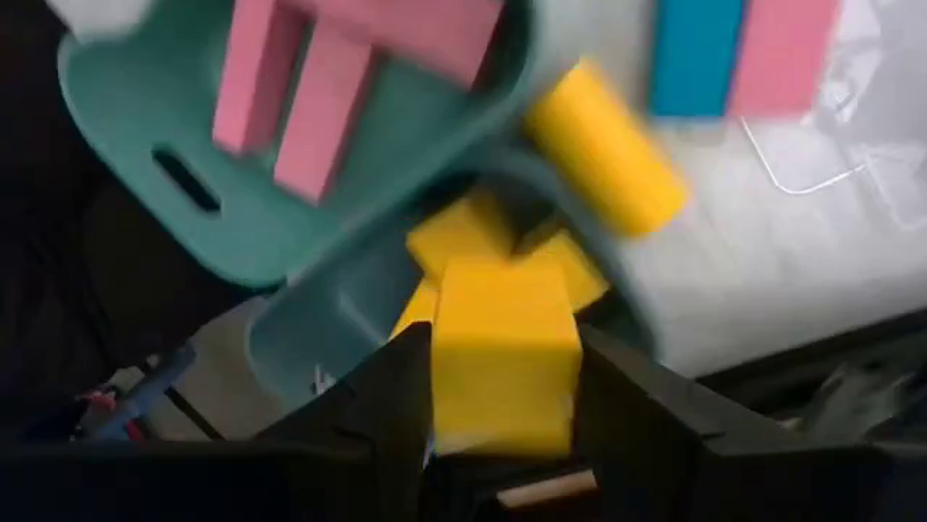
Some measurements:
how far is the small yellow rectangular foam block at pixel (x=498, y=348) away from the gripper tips About 2.2cm.
